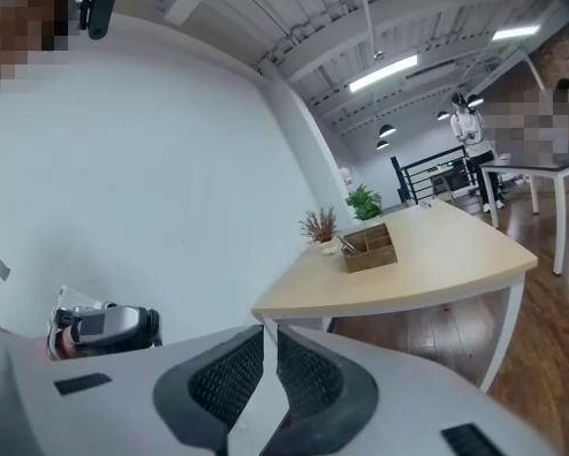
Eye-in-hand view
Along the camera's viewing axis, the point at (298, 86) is 2.5 m out.
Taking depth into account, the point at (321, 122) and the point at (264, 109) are 3.1 m apart.
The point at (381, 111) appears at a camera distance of 4.0 m.
